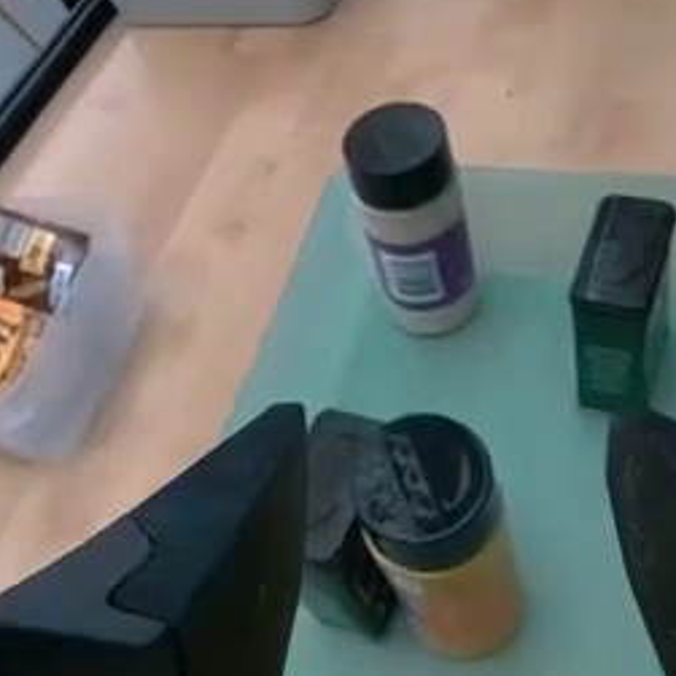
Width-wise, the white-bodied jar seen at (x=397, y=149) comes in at 4.4 cm.
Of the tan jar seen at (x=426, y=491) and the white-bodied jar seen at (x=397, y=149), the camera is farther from the white-bodied jar.
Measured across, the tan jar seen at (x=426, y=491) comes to 4.2 cm.
